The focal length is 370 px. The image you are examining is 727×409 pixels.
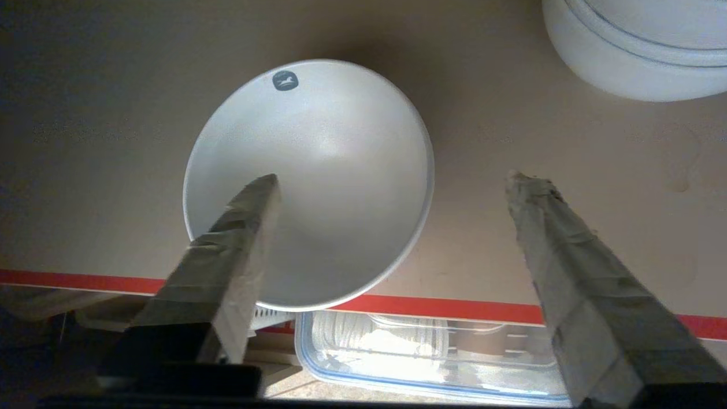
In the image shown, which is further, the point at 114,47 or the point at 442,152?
the point at 114,47

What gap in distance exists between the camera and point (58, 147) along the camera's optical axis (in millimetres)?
283

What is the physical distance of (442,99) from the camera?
0.24 meters

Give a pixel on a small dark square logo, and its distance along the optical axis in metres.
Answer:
[284, 80], 0.186 metres

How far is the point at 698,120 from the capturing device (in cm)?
19.9

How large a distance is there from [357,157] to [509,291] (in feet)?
0.36

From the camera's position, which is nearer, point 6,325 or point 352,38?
point 352,38

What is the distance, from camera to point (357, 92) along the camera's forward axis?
0.18 meters

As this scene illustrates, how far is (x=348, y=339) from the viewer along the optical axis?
398 millimetres

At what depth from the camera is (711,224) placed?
186mm

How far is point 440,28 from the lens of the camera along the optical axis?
9.76 inches

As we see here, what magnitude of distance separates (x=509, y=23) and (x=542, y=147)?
8.7 centimetres

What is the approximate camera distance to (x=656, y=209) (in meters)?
0.19

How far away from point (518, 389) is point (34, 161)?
1.491 feet

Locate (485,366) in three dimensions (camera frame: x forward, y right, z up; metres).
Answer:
(0.365, 0.121, -0.160)

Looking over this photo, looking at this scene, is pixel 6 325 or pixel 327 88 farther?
pixel 6 325

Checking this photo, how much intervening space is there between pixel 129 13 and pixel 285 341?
1.642 ft

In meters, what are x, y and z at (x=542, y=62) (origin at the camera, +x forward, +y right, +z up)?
(0.228, 0.111, 0.089)
